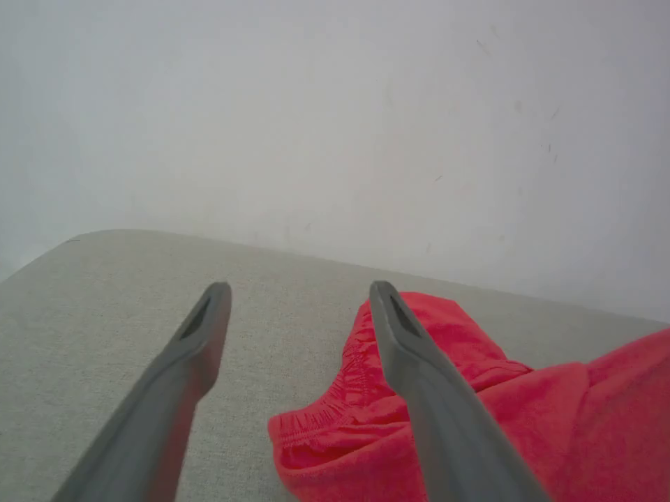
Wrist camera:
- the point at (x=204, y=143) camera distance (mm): 553
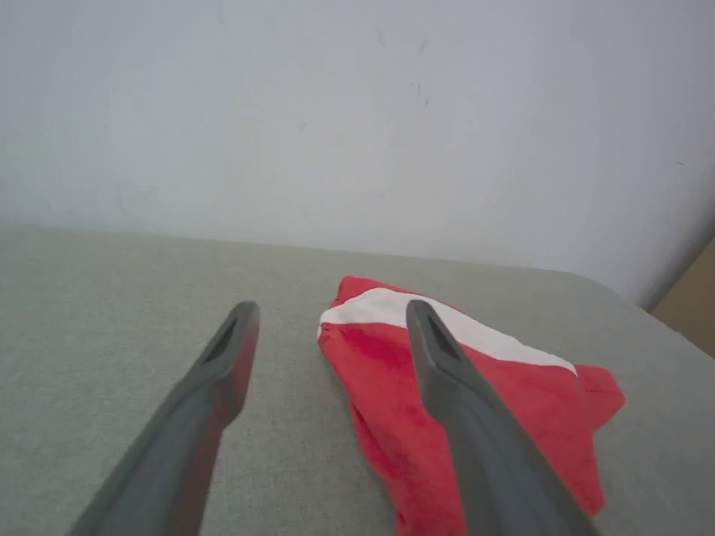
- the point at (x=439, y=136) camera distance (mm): 591
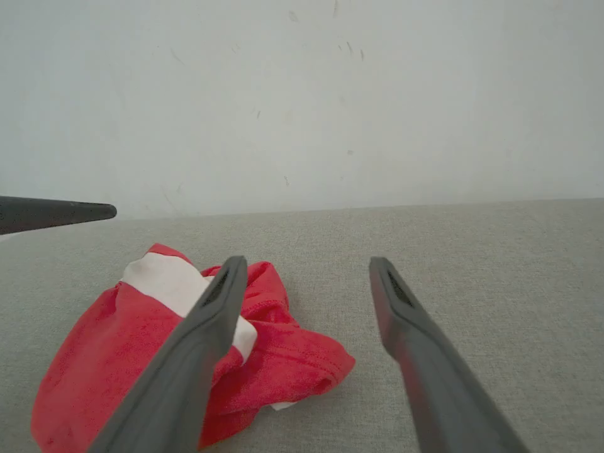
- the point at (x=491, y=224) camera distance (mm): 372
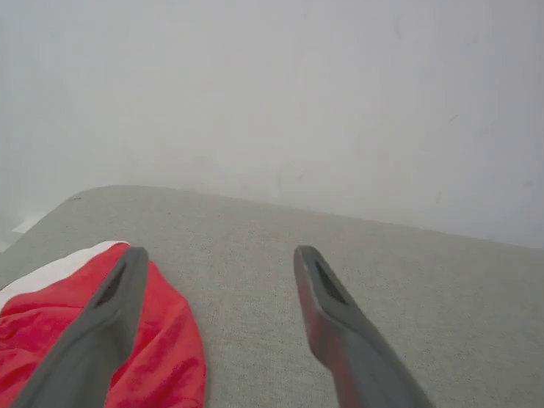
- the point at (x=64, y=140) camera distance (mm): 623
